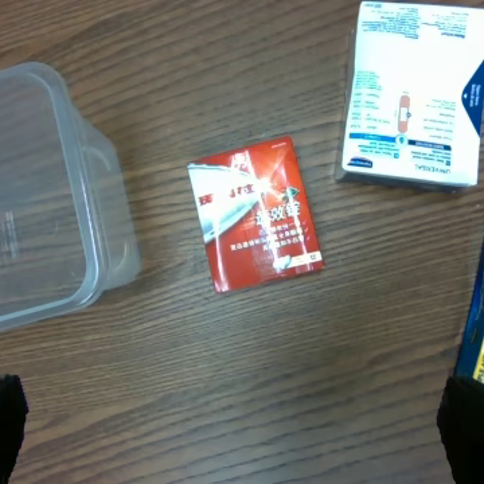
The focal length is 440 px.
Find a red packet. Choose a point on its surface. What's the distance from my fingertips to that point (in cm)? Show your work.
Where the fingertips would meet: pixel (225, 400), depth ~ 9.5 cm
Red packet: pixel (254, 213), depth ~ 27.6 cm
Forward = object depth - fingertip depth = 27.6 - 9.5 = 18.1 cm
Right of the fingertips ~ 1.8 cm
Down from the fingertips ~ -5.2 cm
Total distance = sqrt(forward**2 + right**2 + down**2) = sqrt(18.1**2 + 1.8**2 + (-5.2)**2) = 18.9 cm
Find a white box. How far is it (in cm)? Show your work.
Location: (416, 94)
Edges: (348, 87), (483, 101)
Span in pixels = sqrt((483 - 348)**2 + (101 - 87)**2) = 136 px
True span ~ 8.1 cm
Depth = focal length * true span / span in pixels = 440 * 8.1 / 136 = 26.2 cm
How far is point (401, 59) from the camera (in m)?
0.26
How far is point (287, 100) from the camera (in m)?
0.31
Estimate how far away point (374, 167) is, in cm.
26.1
